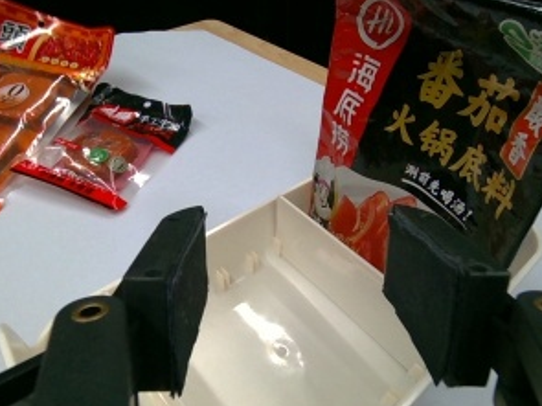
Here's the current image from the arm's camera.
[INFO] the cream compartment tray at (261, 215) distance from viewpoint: 26.9 centimetres.
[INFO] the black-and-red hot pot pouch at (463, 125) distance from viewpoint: 17.3 centimetres.
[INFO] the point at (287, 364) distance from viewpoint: 23.8 centimetres.
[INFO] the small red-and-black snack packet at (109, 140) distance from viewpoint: 37.2 centimetres.
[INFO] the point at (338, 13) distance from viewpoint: 21.7 centimetres.
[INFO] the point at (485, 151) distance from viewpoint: 16.6 centimetres.
